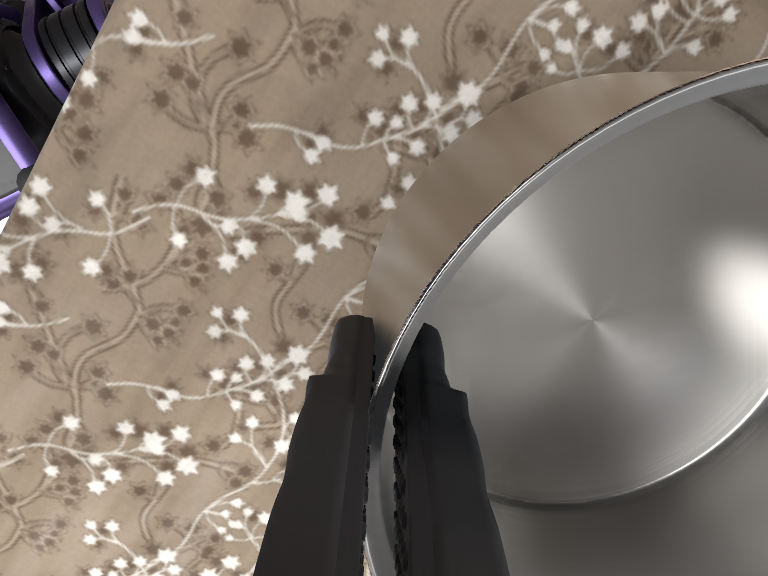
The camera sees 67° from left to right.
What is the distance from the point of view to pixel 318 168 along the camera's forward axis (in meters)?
0.28

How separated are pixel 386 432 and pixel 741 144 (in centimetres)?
15.4

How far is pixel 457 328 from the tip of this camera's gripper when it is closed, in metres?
0.05

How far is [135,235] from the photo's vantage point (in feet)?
0.93

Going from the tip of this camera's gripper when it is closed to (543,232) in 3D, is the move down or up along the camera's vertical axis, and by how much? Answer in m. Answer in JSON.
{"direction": "up", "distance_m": 0.036}

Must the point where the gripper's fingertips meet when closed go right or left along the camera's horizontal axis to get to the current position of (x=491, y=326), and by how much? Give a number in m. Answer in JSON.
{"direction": "right", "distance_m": 0.038}

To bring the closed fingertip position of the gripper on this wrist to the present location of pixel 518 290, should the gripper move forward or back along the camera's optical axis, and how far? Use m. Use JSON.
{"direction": "forward", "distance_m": 0.038}

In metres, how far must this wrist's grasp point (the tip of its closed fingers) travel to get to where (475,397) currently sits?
0.07

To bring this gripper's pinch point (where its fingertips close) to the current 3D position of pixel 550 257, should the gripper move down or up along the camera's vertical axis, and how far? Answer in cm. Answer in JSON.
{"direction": "up", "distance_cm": 2.7}

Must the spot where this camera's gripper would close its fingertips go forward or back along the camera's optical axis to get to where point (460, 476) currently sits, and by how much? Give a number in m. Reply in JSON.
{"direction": "back", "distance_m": 0.067}

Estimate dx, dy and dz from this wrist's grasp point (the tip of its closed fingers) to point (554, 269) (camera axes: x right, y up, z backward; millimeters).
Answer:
(59, 23, -36)

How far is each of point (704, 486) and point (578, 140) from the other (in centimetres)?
18.8

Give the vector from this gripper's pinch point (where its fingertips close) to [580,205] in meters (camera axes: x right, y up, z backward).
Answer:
(0.066, 0.044, -0.028)

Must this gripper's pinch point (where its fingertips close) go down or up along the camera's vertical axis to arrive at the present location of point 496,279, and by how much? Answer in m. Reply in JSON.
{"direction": "up", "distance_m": 0.020}

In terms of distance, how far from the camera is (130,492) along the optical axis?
334 millimetres

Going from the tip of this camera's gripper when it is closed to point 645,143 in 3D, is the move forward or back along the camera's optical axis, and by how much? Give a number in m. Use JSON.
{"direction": "forward", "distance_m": 0.023}

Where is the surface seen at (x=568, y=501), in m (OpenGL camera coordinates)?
(0.076, -0.088, -0.240)

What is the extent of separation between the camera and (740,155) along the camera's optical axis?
194 mm

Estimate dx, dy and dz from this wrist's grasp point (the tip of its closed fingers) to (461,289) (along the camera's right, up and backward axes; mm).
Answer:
(27, 16, -36)

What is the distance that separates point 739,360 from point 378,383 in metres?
0.18
